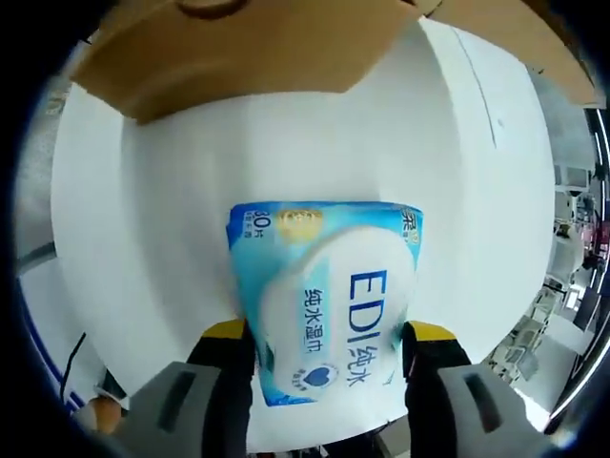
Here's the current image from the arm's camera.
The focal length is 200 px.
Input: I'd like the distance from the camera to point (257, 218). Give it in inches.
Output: 3 inches
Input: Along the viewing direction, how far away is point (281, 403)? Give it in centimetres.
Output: 9 centimetres
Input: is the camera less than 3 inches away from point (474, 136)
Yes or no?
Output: No
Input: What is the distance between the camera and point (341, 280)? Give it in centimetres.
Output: 8 centimetres
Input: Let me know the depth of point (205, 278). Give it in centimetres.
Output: 12 centimetres
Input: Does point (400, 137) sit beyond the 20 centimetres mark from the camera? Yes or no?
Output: No
